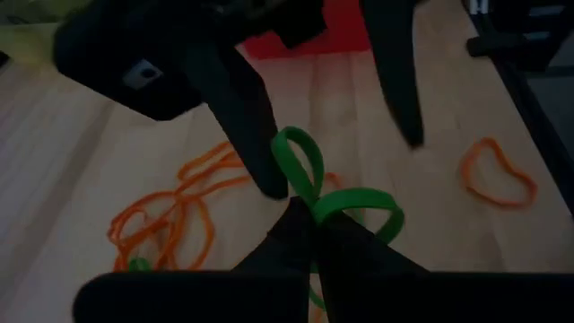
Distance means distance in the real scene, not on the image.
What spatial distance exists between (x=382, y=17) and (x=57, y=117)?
1.476ft

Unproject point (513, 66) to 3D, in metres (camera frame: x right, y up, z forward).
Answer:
(0.237, 0.103, 0.303)

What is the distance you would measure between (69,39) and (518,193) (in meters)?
0.299

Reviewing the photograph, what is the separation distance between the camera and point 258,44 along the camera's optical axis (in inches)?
14.58

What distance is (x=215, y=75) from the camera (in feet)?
0.318

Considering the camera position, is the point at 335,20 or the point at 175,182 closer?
the point at 175,182

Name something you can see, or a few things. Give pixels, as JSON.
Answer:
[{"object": "green rubber band", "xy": [337, 195]}]

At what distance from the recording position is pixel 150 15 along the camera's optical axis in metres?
0.100

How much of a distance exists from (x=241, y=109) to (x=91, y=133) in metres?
0.343

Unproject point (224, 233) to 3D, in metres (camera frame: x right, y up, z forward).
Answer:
(-0.055, -0.059, 0.248)

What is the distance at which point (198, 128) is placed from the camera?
12.83 inches

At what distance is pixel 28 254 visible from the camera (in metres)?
0.266

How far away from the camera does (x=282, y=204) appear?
255 mm

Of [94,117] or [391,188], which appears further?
[94,117]

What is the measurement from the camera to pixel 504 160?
24.4 centimetres

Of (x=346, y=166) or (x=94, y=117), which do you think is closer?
(x=346, y=166)

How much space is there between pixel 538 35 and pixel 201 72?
0.605 metres

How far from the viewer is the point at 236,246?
0.786 feet
